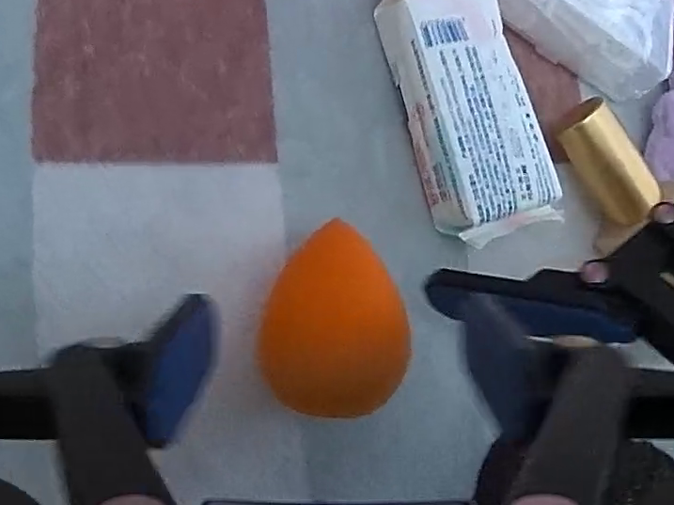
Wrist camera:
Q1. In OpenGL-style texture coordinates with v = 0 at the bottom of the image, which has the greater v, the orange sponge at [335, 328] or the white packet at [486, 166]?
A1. the white packet

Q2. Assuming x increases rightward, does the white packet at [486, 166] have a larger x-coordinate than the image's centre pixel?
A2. yes

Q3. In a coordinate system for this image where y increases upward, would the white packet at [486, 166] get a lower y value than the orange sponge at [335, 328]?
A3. no

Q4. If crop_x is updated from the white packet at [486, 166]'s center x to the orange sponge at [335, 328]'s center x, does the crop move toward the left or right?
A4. left

